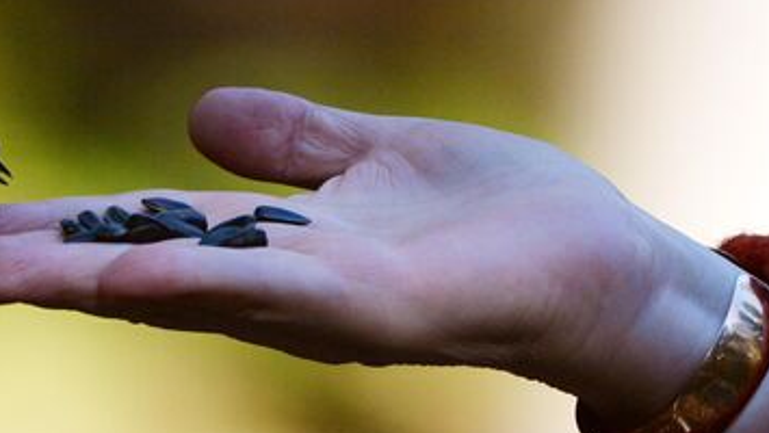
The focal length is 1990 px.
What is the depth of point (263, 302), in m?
0.412
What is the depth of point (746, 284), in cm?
47.1
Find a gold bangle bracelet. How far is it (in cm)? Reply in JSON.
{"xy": [702, 390], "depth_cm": 45.8}
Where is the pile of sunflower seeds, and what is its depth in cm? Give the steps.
Location: (174, 226)
Endpoints: (59, 226), (310, 221)
Span in the image = √((310 − 59)² + (226 − 221)²) = 251 px
True span ≈ 6.6 cm
Distance = focal length × true span / span in the image = 1990 × 6.6 / 251 = 52.3 cm
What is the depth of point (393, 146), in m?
0.541
